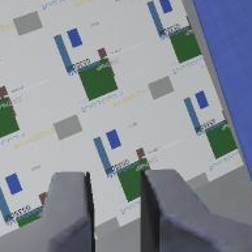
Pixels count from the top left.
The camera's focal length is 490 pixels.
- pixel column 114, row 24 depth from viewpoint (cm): 38
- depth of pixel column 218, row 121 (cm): 42
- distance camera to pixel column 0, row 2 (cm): 35
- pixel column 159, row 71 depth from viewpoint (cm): 40
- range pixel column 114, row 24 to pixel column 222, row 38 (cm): 10
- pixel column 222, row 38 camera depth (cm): 42
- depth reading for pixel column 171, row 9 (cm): 40
